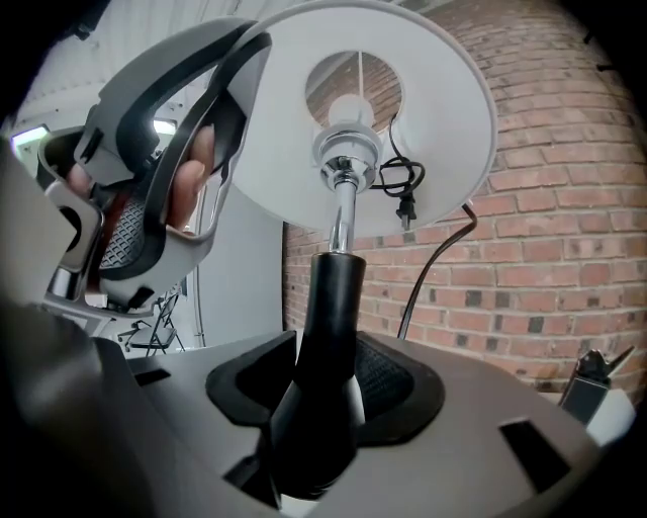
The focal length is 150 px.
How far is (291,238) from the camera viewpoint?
101.9 cm

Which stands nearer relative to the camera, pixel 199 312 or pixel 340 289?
pixel 340 289

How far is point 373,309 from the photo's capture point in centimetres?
53.4

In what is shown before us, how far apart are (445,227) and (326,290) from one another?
1.444 ft

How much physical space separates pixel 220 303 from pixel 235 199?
23.28 inches

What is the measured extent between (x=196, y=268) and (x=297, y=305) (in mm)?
623

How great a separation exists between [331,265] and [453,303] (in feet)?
1.434

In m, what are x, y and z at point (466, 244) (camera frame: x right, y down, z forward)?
(0.372, -0.034, 0.314)

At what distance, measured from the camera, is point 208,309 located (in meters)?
0.678

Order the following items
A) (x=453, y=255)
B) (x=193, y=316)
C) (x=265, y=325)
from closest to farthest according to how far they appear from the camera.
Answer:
(x=453, y=255)
(x=193, y=316)
(x=265, y=325)

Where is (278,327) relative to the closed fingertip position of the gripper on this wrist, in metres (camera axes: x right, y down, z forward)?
(-0.306, 0.422, 0.854)

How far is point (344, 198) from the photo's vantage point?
104 mm

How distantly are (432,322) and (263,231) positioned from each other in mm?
951

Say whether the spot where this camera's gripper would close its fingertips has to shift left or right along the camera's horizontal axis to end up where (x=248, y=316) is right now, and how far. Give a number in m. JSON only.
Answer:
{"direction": "left", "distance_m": 0.450}

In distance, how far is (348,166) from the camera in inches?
4.11

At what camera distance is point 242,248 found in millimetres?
820

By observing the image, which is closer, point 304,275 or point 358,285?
point 358,285

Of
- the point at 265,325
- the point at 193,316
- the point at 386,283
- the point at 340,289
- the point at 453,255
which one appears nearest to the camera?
the point at 340,289

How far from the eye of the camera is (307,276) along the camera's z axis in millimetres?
878

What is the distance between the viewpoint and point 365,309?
0.559 m

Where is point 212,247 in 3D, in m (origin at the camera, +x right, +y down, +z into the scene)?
(-0.597, -0.054, 0.709)

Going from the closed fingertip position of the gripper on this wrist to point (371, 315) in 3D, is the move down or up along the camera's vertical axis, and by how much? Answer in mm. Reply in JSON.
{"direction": "down", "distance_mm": 163}

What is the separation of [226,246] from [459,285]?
101.0cm

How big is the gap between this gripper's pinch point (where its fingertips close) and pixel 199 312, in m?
0.880

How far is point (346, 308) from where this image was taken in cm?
9.4

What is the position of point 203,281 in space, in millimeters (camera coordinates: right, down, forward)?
(-632, 127, 672)
